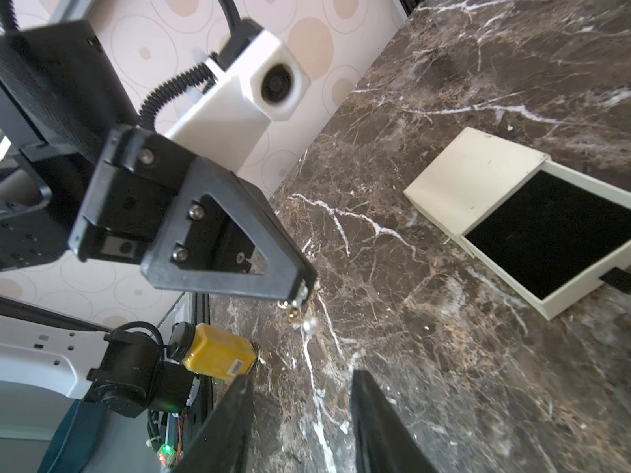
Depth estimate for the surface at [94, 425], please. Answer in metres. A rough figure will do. 0.60
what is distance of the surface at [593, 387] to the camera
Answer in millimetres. 157
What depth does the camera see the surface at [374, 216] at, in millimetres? 336
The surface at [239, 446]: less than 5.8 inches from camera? Yes.
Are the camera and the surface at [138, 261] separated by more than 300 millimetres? No.
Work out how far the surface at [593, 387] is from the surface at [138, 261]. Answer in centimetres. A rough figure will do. 26
